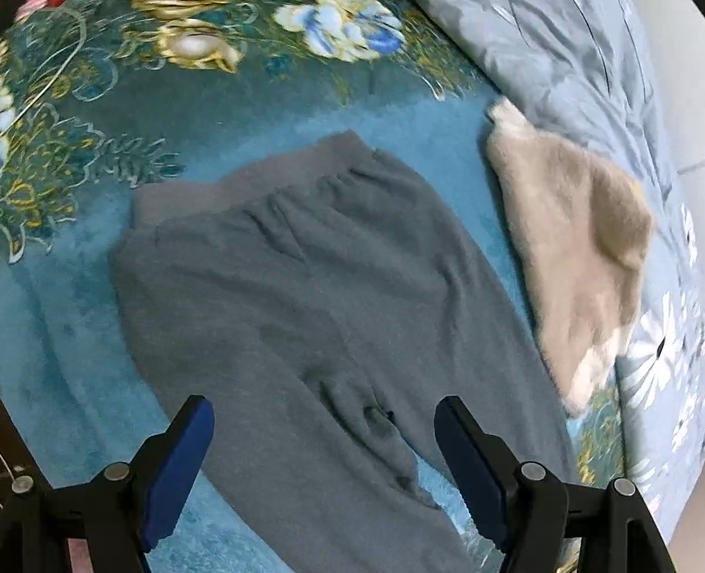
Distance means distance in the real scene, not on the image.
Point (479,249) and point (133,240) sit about 0.381 m from each other.
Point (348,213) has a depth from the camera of 0.351 m.
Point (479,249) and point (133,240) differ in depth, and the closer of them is point (133,240).
